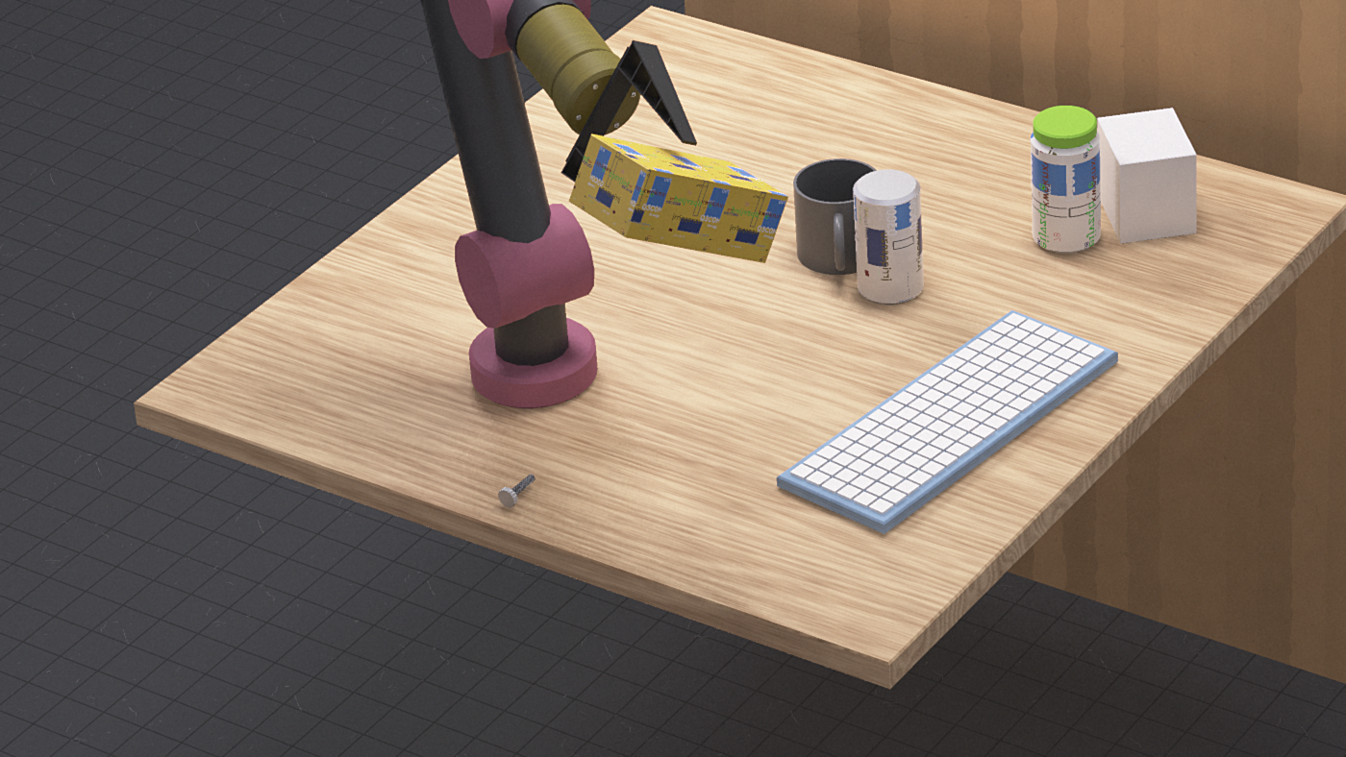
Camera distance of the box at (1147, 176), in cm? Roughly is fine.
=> Estimated at 457 cm.
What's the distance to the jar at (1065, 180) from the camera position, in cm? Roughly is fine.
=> I'd estimate 455 cm.
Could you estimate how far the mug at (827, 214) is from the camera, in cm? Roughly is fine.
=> Around 456 cm.
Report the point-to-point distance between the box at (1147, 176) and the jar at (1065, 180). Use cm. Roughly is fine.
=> My estimate is 9 cm.
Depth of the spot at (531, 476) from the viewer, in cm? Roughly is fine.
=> Maybe 431 cm.
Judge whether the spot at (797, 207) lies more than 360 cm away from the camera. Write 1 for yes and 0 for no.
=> 1
